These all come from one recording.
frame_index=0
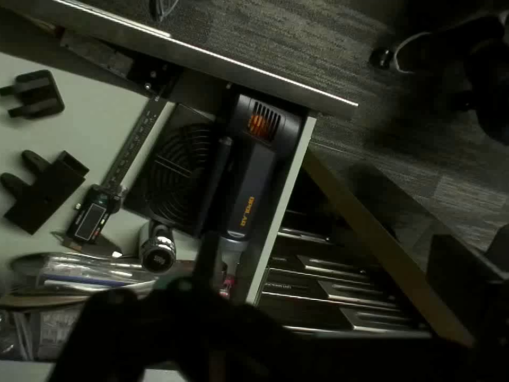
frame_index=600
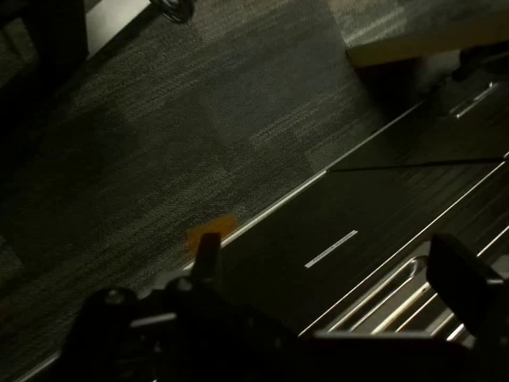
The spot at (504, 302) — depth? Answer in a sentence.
The depth is 102 mm.
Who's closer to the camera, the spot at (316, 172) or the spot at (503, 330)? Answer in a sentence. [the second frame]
The spot at (503, 330) is closer to the camera.
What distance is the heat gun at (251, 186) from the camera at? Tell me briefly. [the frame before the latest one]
Close to 401 mm.
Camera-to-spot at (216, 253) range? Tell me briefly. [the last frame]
About 136 mm from the camera.
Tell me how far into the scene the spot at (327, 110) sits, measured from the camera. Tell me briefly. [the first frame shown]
Close to 379 mm.
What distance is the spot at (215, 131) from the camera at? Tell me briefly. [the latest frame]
About 965 mm.
